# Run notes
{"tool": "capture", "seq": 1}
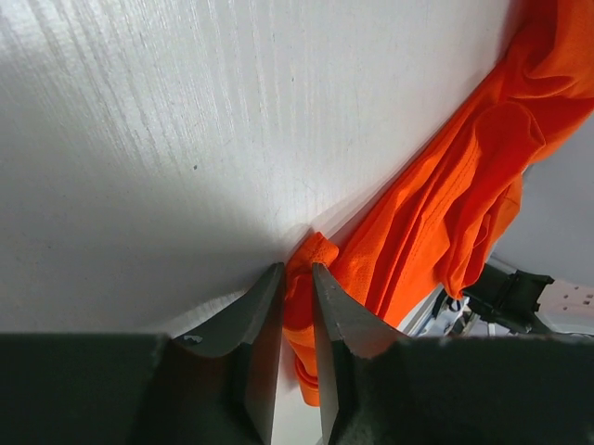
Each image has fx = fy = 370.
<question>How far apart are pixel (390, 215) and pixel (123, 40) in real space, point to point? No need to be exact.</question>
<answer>distance from pixel (390, 215) to pixel (123, 40) is roughly 15 cm</answer>
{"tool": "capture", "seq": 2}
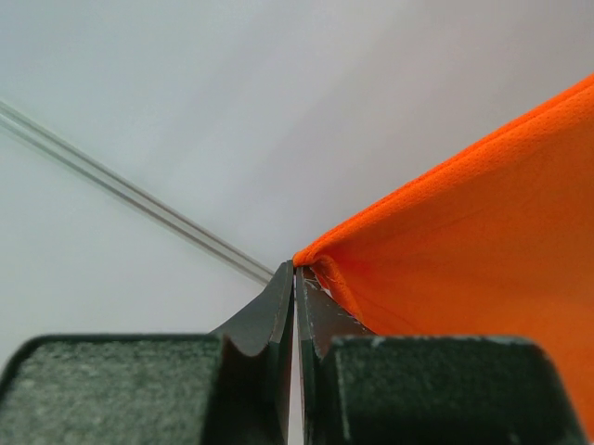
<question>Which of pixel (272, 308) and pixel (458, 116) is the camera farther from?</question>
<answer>Between pixel (458, 116) and pixel (272, 308), the one that lies farther from the camera is pixel (458, 116).</answer>
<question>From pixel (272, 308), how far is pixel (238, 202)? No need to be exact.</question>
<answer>The distance from pixel (272, 308) to pixel (238, 202) is 62 cm.</answer>
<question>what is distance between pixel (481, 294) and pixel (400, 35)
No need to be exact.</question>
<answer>The 3D distance between pixel (481, 294) and pixel (400, 35) comes to 49 cm.</answer>
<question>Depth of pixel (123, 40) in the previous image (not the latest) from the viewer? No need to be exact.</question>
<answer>Pixel (123, 40) in the previous image (not the latest) has a depth from the camera of 7 cm.</answer>
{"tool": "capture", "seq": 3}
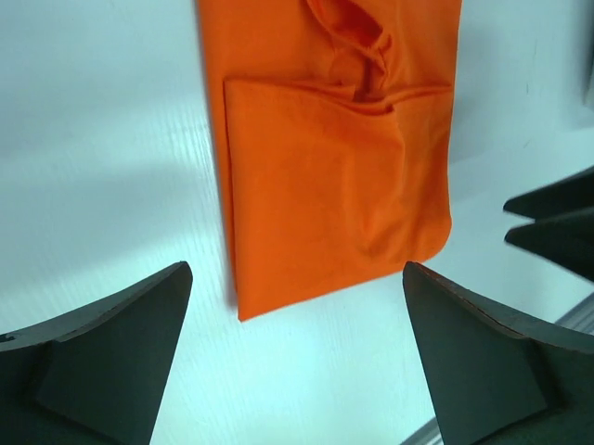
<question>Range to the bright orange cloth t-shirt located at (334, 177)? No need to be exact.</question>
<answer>From the lens, the bright orange cloth t-shirt located at (334, 177) is about 29 cm away.</answer>
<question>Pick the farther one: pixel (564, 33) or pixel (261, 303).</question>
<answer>Of the pair pixel (564, 33) and pixel (261, 303), the one farther out is pixel (564, 33).</answer>
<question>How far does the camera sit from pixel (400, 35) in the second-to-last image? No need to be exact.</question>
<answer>The distance between the lens and pixel (400, 35) in the second-to-last image is 55 cm.</answer>
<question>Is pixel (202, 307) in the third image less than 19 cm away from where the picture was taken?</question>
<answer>Nope</answer>
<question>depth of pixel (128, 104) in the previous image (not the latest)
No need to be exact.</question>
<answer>The depth of pixel (128, 104) in the previous image (not the latest) is 58 cm.</answer>
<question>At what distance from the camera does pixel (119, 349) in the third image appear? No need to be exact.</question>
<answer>The depth of pixel (119, 349) in the third image is 9 cm.</answer>
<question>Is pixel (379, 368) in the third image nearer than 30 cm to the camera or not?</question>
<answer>Nope</answer>
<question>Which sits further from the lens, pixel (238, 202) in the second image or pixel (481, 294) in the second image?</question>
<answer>Of pixel (481, 294) in the second image and pixel (238, 202) in the second image, the more remote from the camera is pixel (238, 202) in the second image.</answer>
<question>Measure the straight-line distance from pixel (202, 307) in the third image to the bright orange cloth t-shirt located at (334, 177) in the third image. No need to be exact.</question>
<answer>The distance separating pixel (202, 307) in the third image and the bright orange cloth t-shirt located at (334, 177) in the third image is roughly 14 cm.</answer>
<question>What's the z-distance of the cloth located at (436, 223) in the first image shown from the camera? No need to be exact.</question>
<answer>From the lens, the cloth located at (436, 223) in the first image shown is about 24 cm away.</answer>
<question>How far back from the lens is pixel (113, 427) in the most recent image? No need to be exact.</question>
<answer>The distance from the camera to pixel (113, 427) in the most recent image is 9 cm.</answer>
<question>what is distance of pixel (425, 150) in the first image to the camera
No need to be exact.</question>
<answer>The depth at pixel (425, 150) in the first image is 21 cm.</answer>
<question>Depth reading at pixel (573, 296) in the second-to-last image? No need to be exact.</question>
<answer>Looking through the camera, pixel (573, 296) in the second-to-last image is about 17 cm away.</answer>
